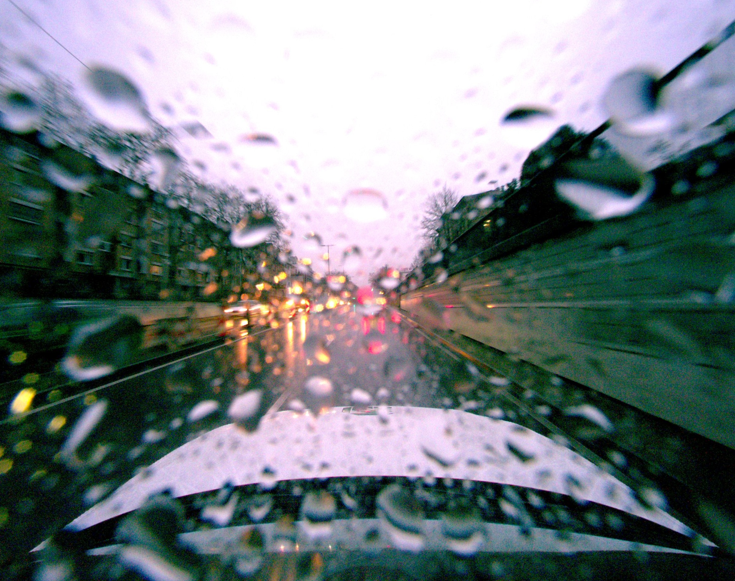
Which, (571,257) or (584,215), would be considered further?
(571,257)

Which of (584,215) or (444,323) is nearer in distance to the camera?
(584,215)

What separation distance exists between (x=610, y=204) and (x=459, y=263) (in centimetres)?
559

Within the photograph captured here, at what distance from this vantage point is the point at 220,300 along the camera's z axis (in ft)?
33.7

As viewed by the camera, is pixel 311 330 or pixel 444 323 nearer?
pixel 444 323

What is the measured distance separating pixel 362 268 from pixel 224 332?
63231 millimetres

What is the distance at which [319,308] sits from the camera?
95.6ft

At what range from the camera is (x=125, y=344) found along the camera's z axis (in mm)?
7785

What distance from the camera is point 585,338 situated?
416 cm

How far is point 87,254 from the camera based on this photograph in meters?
29.5

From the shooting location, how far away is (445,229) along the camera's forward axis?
135 ft

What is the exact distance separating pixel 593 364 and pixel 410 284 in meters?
19.6

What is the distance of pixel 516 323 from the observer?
19.7 feet

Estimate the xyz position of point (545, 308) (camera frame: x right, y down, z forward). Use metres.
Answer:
(2.86, 0.29, 4.94)

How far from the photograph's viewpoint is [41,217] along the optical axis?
25437mm

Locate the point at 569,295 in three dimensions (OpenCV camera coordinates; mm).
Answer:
(2926, 72, 4457)

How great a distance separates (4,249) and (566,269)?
35566 millimetres

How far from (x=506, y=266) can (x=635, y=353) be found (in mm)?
3211

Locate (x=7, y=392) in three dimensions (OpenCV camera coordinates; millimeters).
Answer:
(-5256, 1463, 4370)

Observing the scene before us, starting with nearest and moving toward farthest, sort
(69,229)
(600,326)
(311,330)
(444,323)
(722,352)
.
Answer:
(722,352) < (600,326) < (444,323) < (311,330) < (69,229)

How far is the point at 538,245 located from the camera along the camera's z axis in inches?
204

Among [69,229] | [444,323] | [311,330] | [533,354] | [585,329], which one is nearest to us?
[585,329]

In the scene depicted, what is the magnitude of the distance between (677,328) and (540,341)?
227cm
